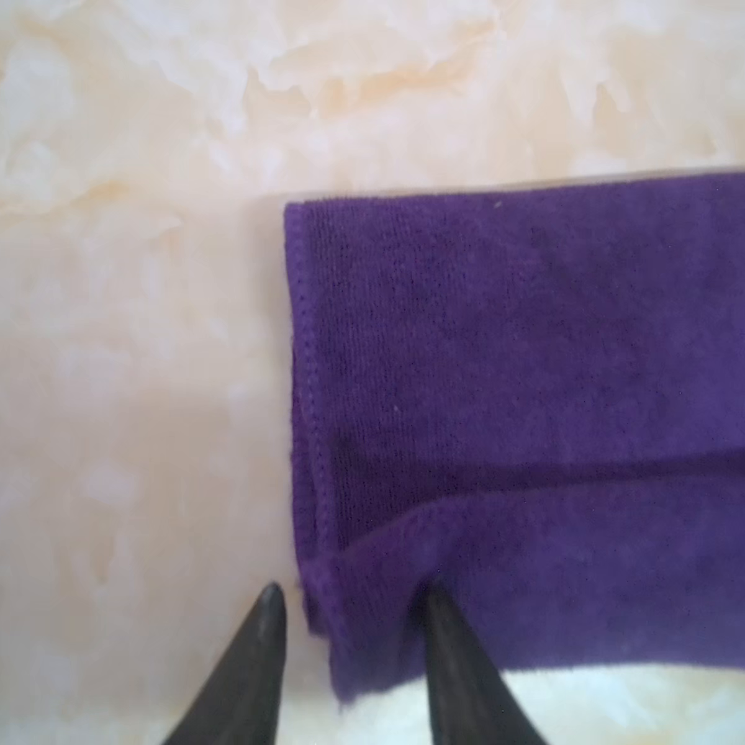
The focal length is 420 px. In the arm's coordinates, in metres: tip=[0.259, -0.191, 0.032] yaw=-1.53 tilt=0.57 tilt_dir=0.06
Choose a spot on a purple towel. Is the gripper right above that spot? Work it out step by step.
Purple towel: at (630, 392)
Where the gripper would land: (348, 612)
Gap right in the picture ≈ 0.073 m
Gap up in the picture ≈ 0.047 m
Picture right, in the arm's axes = (cos(yaw), sin(yaw)) = (cos(-1.53), sin(-1.53)) = (0.041, -0.999)
Picture up, in the arm's axes = (-sin(yaw), cos(yaw)) = (0.999, 0.041)
Move = gap right × picture right + gap up × picture up = 0.073 × (0.041, -0.999) + 0.047 × (0.999, 0.041) = (0.050, -0.071) m
Target = tip + move = (0.259, -0.191) + (0.050, -0.071) = (0.309, -0.262) m
Length of the move = √(0.050² + (-0.071)²) = 0.087 m
Lined up (within 0.02 m)? 0.087 ≥ 0.02, so no
